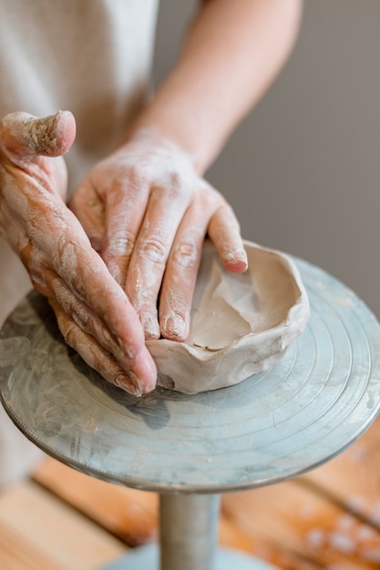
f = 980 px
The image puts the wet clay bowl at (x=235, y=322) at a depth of 71 centimeters.
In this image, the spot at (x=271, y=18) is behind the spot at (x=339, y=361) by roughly 22 centimeters.
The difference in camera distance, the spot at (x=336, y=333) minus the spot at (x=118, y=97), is -18 centimeters.
